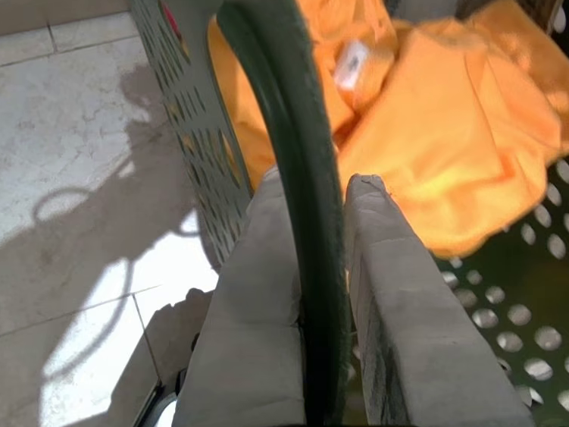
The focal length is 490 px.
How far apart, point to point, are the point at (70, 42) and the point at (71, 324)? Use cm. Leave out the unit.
40.3
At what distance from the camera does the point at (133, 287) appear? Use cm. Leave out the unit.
70.9
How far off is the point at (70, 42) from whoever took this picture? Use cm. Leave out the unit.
69.6
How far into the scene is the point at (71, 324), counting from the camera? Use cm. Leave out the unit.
68.9
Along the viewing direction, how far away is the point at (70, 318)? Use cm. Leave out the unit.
68.9
